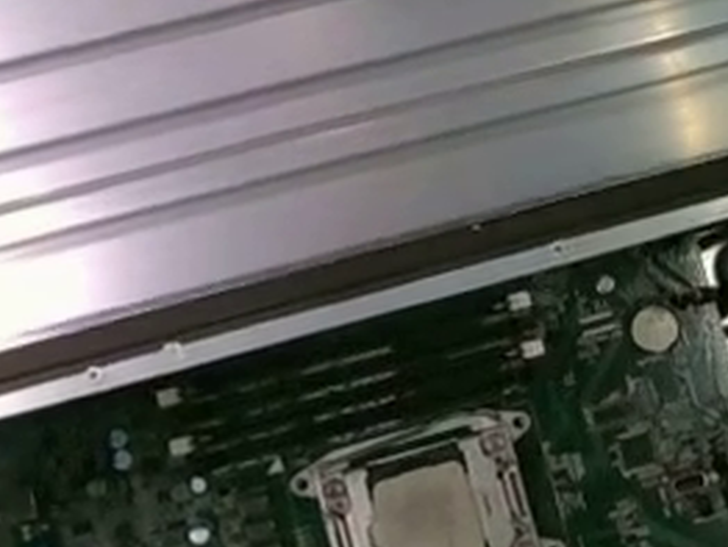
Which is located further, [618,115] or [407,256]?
[618,115]

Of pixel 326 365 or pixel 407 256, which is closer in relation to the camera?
pixel 407 256

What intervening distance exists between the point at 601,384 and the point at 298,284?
0.638ft

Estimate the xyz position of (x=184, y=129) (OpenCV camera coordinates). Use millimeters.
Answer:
(-80, -65, 504)

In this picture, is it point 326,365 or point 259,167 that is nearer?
point 326,365

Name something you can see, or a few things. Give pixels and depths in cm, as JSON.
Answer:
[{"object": "cpu", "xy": [423, 523], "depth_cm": 45.7}]

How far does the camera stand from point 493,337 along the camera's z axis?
1.529 ft

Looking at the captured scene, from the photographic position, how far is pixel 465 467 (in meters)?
0.461

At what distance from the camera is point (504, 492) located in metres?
0.460

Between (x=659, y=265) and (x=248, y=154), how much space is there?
189 mm

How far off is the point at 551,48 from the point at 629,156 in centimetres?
6.2

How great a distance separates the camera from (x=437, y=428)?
0.466m

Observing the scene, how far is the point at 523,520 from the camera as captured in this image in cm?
45.9

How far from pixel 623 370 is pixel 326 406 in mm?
128

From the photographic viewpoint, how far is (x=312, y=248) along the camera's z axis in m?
0.499

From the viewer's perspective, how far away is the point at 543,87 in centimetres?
50.3

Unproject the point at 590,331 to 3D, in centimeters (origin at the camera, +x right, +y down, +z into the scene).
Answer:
(9.8, 2.5, 47.0)

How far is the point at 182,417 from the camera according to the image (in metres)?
0.465
